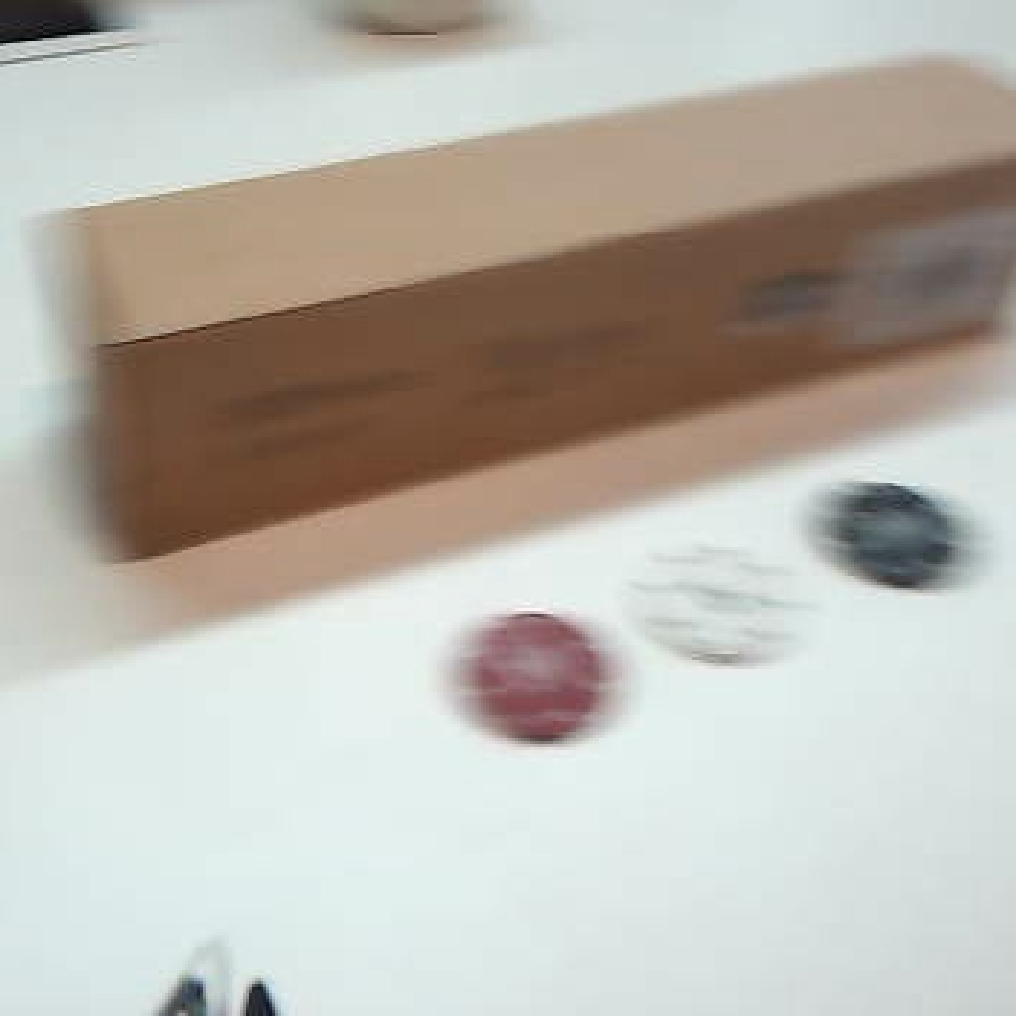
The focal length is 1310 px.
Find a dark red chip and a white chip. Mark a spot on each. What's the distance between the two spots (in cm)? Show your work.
Dark red chip: pixel (536, 667), depth ≈ 31.8 cm
White chip: pixel (716, 606), depth ≈ 33.4 cm
Offset across the image ≈ 5.0 cm
Depth offset = 33.4 - 31.8 = 1.6 cm
Distance = √(offset across the image² + depth offset²) = √(5.0² + 1.6²) = 5.2 cm
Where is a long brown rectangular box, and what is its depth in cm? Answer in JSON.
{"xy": [331, 334], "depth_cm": 32.2}
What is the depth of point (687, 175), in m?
0.360
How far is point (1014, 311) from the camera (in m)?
0.415
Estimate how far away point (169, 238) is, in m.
0.335
